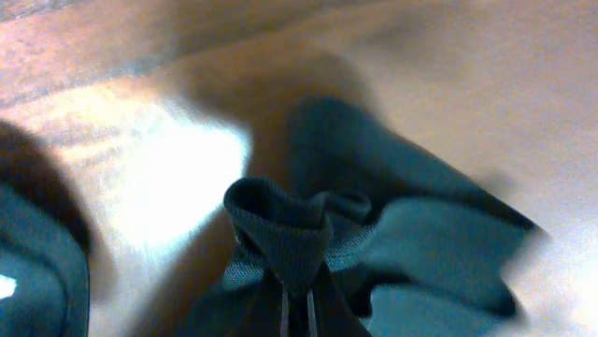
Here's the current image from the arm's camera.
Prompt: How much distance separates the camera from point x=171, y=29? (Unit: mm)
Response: ~110 mm

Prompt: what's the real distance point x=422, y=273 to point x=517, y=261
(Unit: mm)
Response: ~58 mm

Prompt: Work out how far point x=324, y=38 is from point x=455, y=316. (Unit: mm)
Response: ~158 mm

